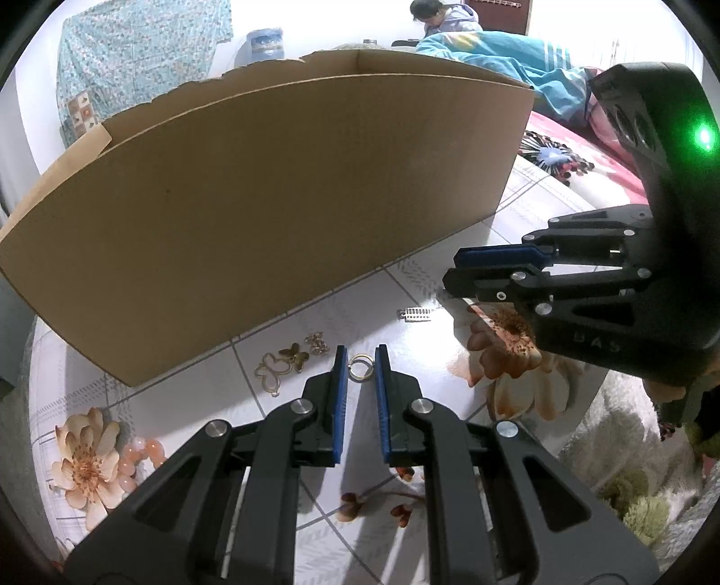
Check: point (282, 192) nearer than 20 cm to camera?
yes
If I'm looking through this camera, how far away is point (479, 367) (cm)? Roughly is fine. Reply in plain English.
Seen from the camera, point (479, 367) lies at a depth of 13 cm.
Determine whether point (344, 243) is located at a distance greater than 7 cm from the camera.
yes
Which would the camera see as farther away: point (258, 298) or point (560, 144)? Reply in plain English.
Between point (560, 144) and point (258, 298), the one that lies farther from the camera is point (560, 144).
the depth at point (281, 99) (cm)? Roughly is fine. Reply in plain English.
From where the picture was taken, point (281, 99) is about 7 cm away.
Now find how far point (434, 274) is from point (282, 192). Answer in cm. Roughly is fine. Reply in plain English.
The distance separating point (282, 192) and point (434, 274) is roughly 11 cm.
